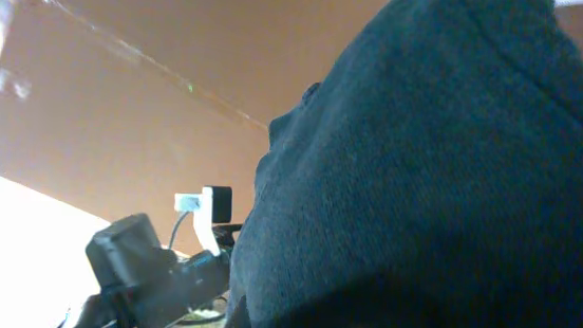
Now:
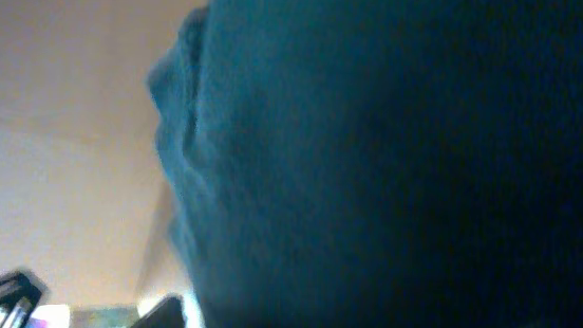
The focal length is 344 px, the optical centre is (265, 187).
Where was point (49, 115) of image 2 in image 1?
[257, 118]
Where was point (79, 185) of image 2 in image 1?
[254, 175]
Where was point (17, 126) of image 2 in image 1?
[234, 120]
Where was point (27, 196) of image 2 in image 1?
[219, 171]
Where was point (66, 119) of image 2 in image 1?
[266, 124]
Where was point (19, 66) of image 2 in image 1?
[254, 79]
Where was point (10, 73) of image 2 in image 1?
[246, 83]
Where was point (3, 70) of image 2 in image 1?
[243, 80]
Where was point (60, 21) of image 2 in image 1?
[292, 55]
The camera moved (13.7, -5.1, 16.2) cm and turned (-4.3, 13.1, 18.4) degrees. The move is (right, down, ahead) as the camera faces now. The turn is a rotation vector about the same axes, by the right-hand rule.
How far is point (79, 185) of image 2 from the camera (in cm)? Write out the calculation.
In image 1: (254, 175)
Lens distortion: small
Without the rotation = (254, 175) rotated by (4.3, -13.1, -18.4) degrees = (167, 166)
Disparity in x = 167 - 79 = 88 px
Pixels from centre = 167 - 265 = -98 px
Depth = (focal length * move right - pixels from centre * move ahead) / disparity = (344 * 13.7 - (-98) * 16.2) / 88 = (4712.8 - (-1587.6)) / 88 = 6300.4 / 88 = 71.6 cm
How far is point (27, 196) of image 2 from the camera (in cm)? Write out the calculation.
In image 1: (219, 171)
Lens distortion: small
Without the rotation = (219, 171) rotated by (4.3, -13.1, -18.4) degrees = (129, 173)
Disparity in x = 129 - 27 = 102 px
Pixels from centre = 129 - 265 = -136 px
Depth = (focal length * move right - pixels from centre * move ahead) / disparity = (344 * 13.7 - (-136) * 16.2) / 102 = (4712.8 - (-2203.2)) / 102 = 6916 / 102 = 67.8 cm
